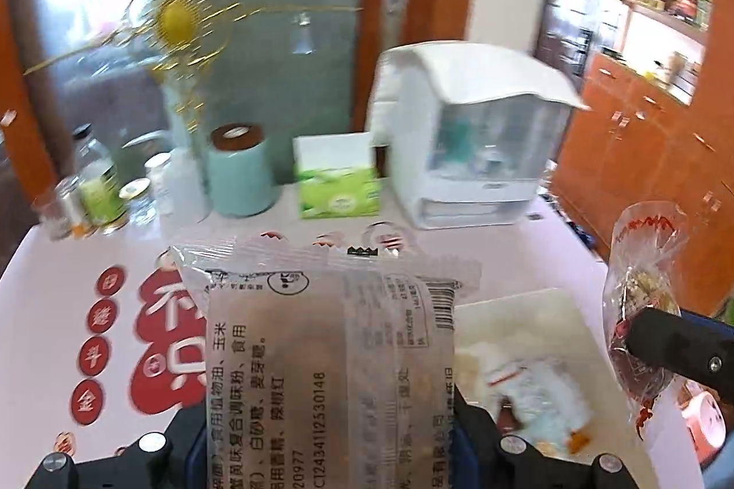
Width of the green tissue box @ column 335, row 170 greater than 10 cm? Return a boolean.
true
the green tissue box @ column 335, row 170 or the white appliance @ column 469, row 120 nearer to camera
the white appliance
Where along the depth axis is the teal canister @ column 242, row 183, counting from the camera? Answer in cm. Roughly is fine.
53 cm
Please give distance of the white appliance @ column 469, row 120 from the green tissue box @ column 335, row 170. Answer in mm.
227 mm
